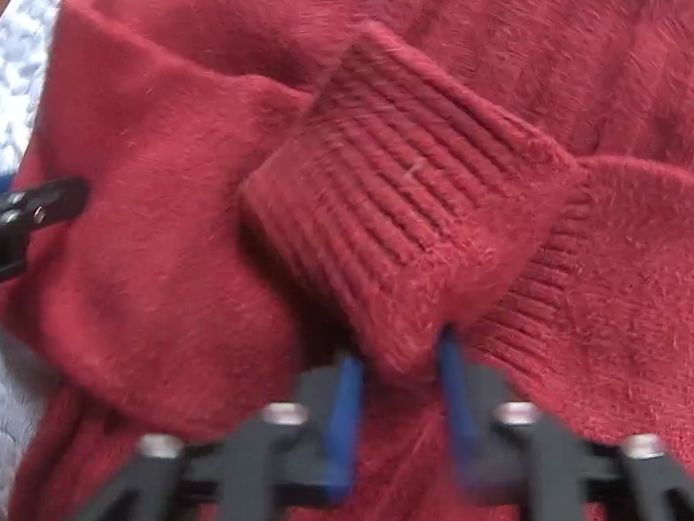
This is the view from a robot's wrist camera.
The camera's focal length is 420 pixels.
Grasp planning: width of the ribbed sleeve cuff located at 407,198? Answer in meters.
About 0.082 m, judging by the image.

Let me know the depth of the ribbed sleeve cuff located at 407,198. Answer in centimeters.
Around 11.0 cm.

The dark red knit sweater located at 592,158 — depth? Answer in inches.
About 5.1 in.

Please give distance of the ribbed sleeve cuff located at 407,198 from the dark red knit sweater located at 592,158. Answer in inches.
Straight line: 2.7 in.

